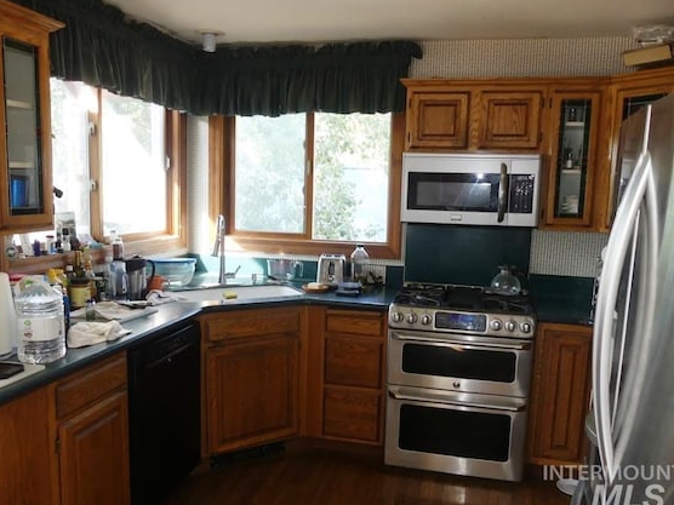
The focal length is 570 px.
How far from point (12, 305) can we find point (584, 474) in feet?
6.35

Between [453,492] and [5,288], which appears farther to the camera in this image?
[453,492]

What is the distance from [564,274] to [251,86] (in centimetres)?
225

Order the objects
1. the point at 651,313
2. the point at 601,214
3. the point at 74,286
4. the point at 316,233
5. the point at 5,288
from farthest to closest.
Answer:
the point at 316,233 → the point at 601,214 → the point at 74,286 → the point at 5,288 → the point at 651,313

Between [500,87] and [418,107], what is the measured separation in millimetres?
445

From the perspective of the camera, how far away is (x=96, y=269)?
9.87 ft

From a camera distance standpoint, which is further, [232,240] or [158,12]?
[232,240]

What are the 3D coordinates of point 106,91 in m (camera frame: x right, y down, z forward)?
(-1.25, -0.87, 3.10)

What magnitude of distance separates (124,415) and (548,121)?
2.55m

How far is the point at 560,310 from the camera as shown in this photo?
309cm

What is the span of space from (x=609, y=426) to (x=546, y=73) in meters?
2.65

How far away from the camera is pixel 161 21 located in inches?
125

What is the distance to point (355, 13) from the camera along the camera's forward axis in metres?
2.94

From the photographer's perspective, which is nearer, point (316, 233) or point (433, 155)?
point (433, 155)

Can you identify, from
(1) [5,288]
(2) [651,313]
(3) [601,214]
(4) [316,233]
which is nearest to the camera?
(2) [651,313]

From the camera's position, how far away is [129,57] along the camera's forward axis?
9.91 ft

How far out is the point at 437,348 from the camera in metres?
2.97

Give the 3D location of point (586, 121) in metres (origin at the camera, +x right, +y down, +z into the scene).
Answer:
(1.34, -0.71, 3.11)

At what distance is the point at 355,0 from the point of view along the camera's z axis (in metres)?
2.73

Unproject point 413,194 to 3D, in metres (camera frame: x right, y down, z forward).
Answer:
(0.43, -0.33, 3.23)

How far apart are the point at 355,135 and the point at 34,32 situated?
2004 millimetres

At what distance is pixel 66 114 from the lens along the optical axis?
2898mm

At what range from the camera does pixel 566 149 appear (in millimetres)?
3169
